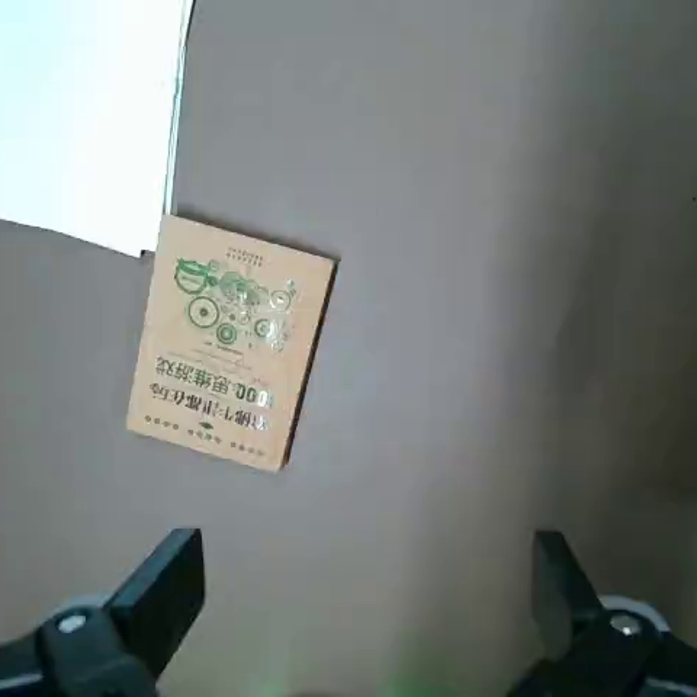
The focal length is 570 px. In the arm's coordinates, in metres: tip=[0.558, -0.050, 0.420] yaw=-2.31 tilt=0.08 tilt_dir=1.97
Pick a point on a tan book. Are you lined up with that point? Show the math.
Tan book: pixel (235, 301)
Where the gripper would land: (414, 324)
Gap right in the picture ≈ -0.175 m
Gap up in the picture ≈ 0.024 m
Picture right, in the arm's axes = (cos(yaw), sin(yaw)) = (cos(-2.31), sin(-2.31)) = (-0.674, -0.739)
Picture up, in the arm's axes = (-sin(yaw), cos(yaw)) = (0.739, -0.674)
Move = gap right × picture right + gap up × picture up = -0.175 × (-0.674, -0.739) + 0.024 × (0.739, -0.674) = (0.136, 0.113) m
Target = tip + move = (0.558, -0.050) + (0.136, 0.113) = (0.694, 0.063) m
Distance to move = √(0.136² + 0.113²) = 0.177 m
Lined up (within 0.02 m)? 0.177 ≥ 0.02, so no
